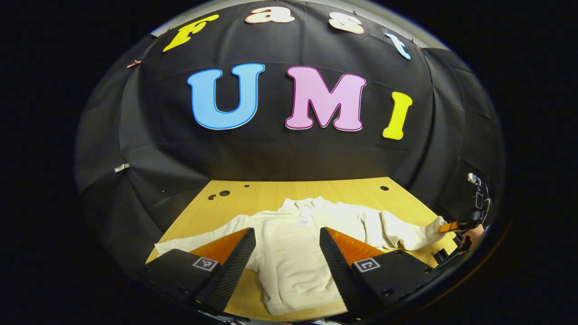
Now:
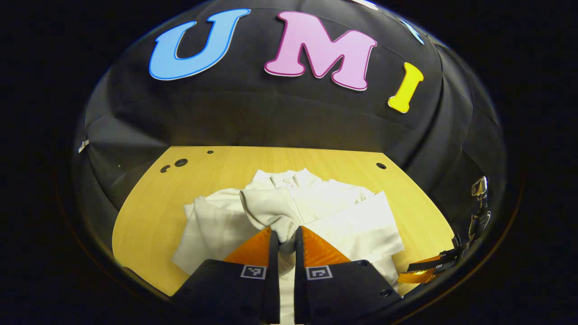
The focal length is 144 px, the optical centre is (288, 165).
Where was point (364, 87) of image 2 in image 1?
[359, 127]
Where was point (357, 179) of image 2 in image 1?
[361, 201]
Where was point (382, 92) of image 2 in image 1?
[376, 127]
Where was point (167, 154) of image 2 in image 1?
[210, 186]
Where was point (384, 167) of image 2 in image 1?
[387, 188]
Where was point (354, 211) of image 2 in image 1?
[355, 222]
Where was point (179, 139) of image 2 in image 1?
[218, 174]
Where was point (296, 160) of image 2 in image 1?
[313, 190]
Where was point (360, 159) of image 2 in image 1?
[365, 184]
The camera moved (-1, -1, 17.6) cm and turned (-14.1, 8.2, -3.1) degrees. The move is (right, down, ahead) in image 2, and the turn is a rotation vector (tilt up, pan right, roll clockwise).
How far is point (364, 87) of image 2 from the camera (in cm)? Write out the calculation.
Match in image 1: (359, 127)
Lens distortion: too large to triangulate
Depth by eye ~ 40.7 cm
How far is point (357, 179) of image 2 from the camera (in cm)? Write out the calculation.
Match in image 1: (361, 201)
Lens distortion: too large to triangulate
Depth by eye ~ 46.4 cm
